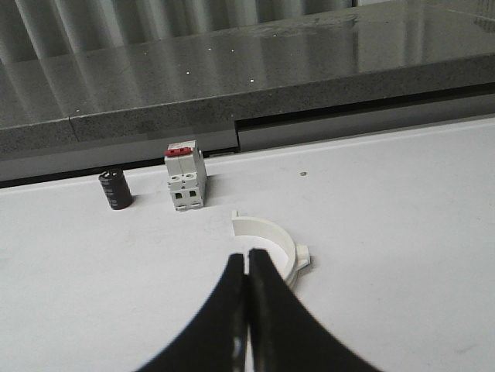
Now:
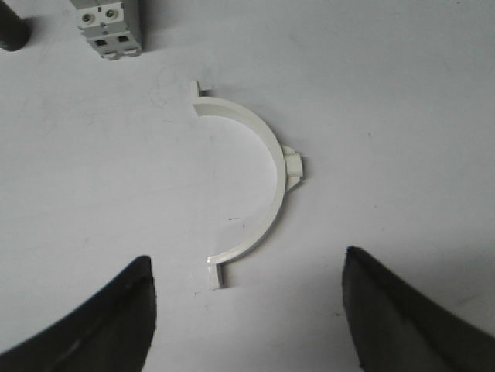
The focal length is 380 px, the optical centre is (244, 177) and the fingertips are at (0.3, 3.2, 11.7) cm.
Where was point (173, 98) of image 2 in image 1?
[219, 227]
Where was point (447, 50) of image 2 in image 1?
[412, 200]
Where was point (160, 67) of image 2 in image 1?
[213, 213]
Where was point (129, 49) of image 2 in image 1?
[194, 204]
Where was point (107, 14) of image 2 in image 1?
[186, 176]
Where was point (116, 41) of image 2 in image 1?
[188, 195]
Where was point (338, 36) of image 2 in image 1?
[335, 195]
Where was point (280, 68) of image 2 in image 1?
[295, 210]
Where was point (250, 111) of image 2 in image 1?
[272, 223]
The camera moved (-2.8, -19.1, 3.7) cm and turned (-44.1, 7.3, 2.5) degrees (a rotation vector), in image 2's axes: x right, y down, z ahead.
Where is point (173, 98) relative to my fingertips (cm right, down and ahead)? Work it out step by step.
Match in image 1: (219, 227)
Lens distortion: small
With the camera's turn undone = (219, 227) rotated by (44.1, -7.3, -2.5) degrees = (150, -105)
Disparity in y = -105 - 98 = -203 px
Pixels from centre = -105 - 177 = -282 px
Depth = (focal length · move down - pixels from centre · move ahead) / disparity = (380 · (-19.1) - (-282) · 3.7) / (-203) = (-7258 - (-1043.4)) / (-203) = -6214.6 / (-203) = 30.6 cm
Right of the camera = (x - centre x) · depth / focal length = (173 - 244) · 30.6 / 380 = -5.7 cm
Down from the camera = (y - centre y) · depth / focal length = (98 - 177) · 30.6 / 380 = -6.4 cm
Offset = (right, down, depth) - fingertips = (-5.7, -6.4, 30.6) - (0.3, 3.2, 11.7) = (-6.0, -9.6, 18.9) cm
Between the fingers? no
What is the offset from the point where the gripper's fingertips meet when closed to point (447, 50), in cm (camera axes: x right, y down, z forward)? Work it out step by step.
Match in image 1: (412, 200)
Lens distortion: small
With the camera's turn undone = (412, 200) rotated by (44.1, -7.3, -2.5) degrees = (390, -150)
Disparity in y = -150 - 50 = -200 px
Pixels from centre = -150 - 177 = -327 px
Depth = (focal length · move down - pixels from centre · move ahead) / disparity = (380 · (-19.1) - (-327) · 3.7) / (-200) = (-7258 - (-1209.9)) / (-200) = -6048.1 / (-200) = 30.2 cm
Right of the camera ≈ 15.9 cm
Down from the camera ≈ -9.9 cm
Offset = (right, down, depth) - fingertips = (15.9, -9.9, 30.2) - (0.3, 3.2, 11.7) = (15.6, -13.1, 18.5) cm
Between the fingers? no
